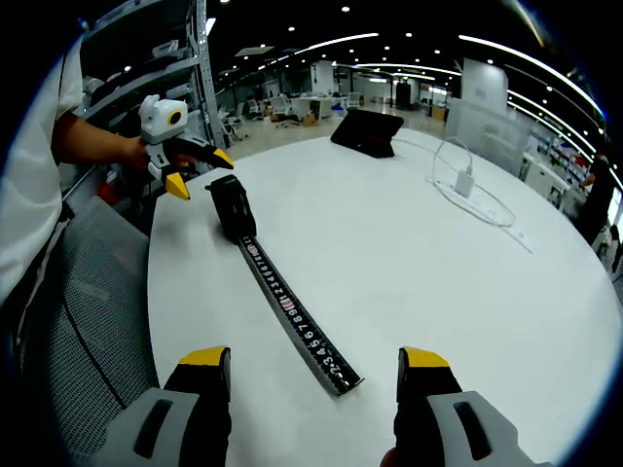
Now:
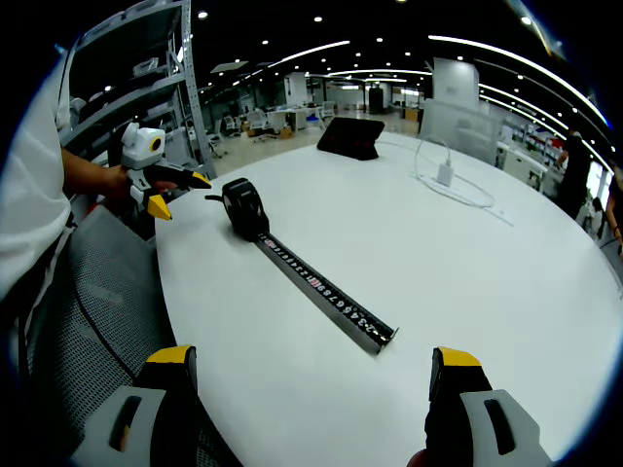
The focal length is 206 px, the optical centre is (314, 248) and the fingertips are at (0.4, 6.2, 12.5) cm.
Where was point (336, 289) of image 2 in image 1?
[308, 316]
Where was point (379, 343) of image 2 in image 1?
[340, 389]
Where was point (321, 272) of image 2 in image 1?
[296, 293]
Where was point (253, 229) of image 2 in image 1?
[238, 231]
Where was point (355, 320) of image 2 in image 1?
[321, 357]
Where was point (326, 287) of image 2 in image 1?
[298, 312]
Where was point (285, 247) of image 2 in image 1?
[267, 257]
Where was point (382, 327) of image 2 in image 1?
[348, 371]
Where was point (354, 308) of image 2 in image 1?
[323, 343]
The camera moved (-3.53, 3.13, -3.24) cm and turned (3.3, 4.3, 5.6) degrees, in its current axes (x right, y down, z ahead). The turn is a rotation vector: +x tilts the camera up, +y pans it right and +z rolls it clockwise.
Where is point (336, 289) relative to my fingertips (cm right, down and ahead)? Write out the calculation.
Same point in image 1: (308, 316)
Lens distortion: small
Corrected for the turn = (308, 316) rotated by (-3.3, -4.3, -5.6) degrees = (300, 331)
Parallax in y = 331 - 289 = 42 px
Pixels from centre = 331 - 248 = 83 px
Depth = (focal length × move down - pixels from centre × move ahead) / parallax = (206 × 3.13 - 83 × (-3.24)) / 42 = (644.78 - (-268.92)) / 42 = 913.7 / 42 = 21.8 cm
Right of the camera = (x - centre x) × depth / focal length = (336 - 314) × 21.8 / 206 = 2.3 cm
Down from the camera = (y - centre y) × depth / focal length = (289 - 248) × 21.8 / 206 = 4.3 cm
Offset = (right, down, depth) - fingertips = (2.3, 4.3, 21.8) - (0.4, 6.2, 12.5) = (1.9, -1.9, 9.3) cm
Between the fingers? no
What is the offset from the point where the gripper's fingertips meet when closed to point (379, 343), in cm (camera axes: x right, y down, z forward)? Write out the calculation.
Same point in image 1: (340, 389)
Lens distortion: too large to triangulate
Depth ≈ 16.0 cm
Right of the camera ≈ 5.7 cm
Down from the camera ≈ 8.3 cm
Offset = (right, down, depth) - fingertips = (5.7, 8.3, 16.0) - (0.4, 6.2, 12.5) = (5.3, 2.1, 3.5) cm
Between the fingers? no
